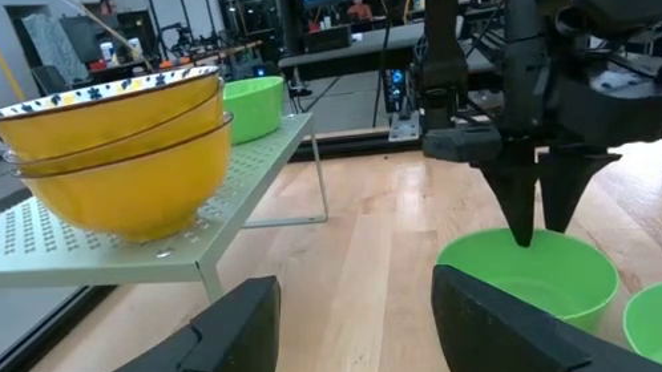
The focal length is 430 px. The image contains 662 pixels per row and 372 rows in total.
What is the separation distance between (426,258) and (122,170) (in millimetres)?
313

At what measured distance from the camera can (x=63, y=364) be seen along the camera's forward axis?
36.2 cm

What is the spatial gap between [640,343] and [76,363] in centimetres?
42.8

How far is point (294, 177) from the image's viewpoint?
71.3cm

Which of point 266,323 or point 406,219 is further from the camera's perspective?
point 406,219

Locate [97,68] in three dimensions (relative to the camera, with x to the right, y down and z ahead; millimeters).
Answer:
(-1980, -996, 3591)

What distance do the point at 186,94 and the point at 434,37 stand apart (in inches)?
20.71

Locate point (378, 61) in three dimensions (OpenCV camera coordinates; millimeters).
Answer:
(118, -314, 1113)

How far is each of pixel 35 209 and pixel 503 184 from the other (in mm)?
377

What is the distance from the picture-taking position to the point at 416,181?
24.27 inches

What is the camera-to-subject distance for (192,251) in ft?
0.733

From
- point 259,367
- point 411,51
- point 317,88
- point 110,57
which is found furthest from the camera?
point 110,57

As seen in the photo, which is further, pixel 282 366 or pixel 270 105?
pixel 270 105

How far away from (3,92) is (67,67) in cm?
74.1

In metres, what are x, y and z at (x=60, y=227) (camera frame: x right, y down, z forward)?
(-0.189, 0.029, 0.289)

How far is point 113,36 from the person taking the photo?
3.586m

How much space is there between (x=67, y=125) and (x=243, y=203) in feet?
0.399

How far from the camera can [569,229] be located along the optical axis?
1.430 feet

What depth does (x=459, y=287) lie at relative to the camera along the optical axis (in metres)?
0.091

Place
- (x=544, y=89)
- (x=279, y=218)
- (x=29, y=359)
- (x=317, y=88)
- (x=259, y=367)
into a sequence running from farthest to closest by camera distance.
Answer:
(x=317, y=88) > (x=279, y=218) > (x=29, y=359) > (x=544, y=89) > (x=259, y=367)

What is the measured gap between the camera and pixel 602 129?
274 millimetres

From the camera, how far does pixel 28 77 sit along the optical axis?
3.815 metres

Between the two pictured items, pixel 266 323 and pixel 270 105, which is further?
pixel 270 105
